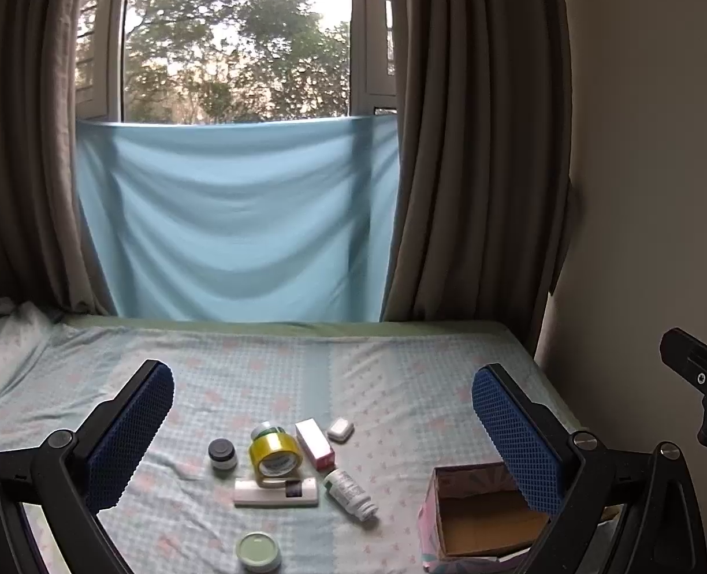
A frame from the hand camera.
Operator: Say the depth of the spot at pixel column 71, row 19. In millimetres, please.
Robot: 621 mm
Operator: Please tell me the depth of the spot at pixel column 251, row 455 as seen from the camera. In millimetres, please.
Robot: 591 mm
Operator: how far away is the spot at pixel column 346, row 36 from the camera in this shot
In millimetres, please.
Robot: 995 mm
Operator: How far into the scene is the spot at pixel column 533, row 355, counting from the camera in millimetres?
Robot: 1181 mm
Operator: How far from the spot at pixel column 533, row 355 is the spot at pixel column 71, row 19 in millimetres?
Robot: 2013 mm
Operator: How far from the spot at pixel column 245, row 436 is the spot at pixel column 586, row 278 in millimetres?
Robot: 1024 mm
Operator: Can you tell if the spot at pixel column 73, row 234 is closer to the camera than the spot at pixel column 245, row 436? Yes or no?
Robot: no
